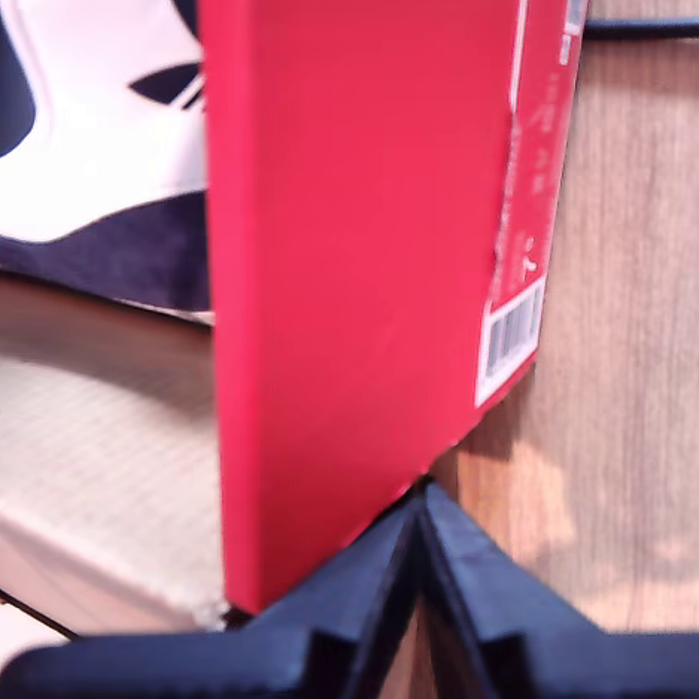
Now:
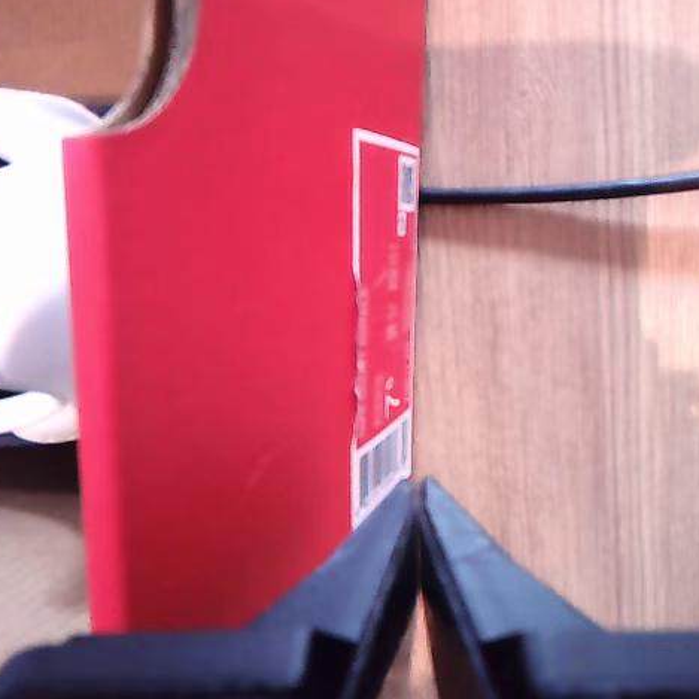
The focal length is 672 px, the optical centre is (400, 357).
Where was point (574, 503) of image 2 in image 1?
out of view
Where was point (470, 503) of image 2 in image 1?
[602, 369]
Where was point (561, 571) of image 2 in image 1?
out of view
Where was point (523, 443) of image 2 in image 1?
[673, 305]
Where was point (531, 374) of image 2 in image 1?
[692, 225]
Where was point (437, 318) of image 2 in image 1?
[583, 157]
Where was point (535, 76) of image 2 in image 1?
out of view
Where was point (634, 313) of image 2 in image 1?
out of view
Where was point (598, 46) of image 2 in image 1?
out of view
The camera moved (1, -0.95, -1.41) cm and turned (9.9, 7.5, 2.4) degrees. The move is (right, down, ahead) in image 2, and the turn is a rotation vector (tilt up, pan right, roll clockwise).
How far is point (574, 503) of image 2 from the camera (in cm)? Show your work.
In image 1: out of view, so can't triangulate
Estimated depth ≈ 17.9 cm
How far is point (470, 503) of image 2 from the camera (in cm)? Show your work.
In image 1: (602, 369)
Lens distortion: small
Without the rotation = (602, 369) rotated by (-9.9, -7.5, -2.4) degrees = (514, 478)
Parallax in x = 514 - 470 = 44 px
Pixels from centre = 514 - 400 = 114 px
Depth = (focal length * move right - pixels from centre * move ahead) / parallax = (672 * 1 - 114 * (-1.41)) / 44 = (672 - (-160.74)) / 44 = 832.74 / 44 = 18.9 cm
